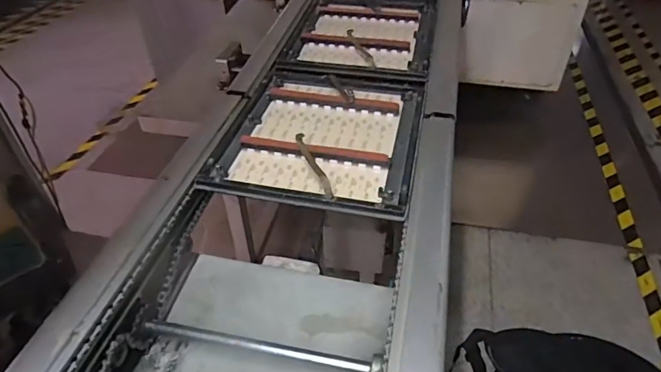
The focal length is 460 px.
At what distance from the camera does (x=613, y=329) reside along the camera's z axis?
126.4 centimetres

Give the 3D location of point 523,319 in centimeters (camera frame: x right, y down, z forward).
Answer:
(55.5, 38.3, 132.2)

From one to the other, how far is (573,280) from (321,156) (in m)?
1.098

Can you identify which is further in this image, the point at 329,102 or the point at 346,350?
the point at 329,102

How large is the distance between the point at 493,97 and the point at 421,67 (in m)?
1.543

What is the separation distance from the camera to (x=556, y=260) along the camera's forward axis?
56.35 inches

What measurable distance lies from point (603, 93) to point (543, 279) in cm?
115.0

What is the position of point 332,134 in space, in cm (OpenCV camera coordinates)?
(0.3, -7.5, 68.0)

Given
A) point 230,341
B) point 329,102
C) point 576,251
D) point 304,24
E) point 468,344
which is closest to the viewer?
point 230,341

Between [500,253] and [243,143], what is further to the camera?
[500,253]

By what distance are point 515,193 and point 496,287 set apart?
0.635 m

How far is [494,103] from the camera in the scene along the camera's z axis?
2197 millimetres

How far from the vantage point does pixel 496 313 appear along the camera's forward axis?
1.333m

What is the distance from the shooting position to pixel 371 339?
548mm

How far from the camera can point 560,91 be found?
1.995 metres

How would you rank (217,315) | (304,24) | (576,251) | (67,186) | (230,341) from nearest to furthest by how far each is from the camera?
(230,341) → (217,315) → (304,24) → (576,251) → (67,186)

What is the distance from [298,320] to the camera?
0.573m

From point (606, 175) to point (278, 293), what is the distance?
1.523m

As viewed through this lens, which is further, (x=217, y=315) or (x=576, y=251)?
(x=576, y=251)

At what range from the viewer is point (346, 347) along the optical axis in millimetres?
543

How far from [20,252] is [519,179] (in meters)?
1.822

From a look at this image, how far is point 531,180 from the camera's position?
192.6 centimetres

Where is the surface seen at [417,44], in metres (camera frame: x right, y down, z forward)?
(0.164, -0.264, 0.862)
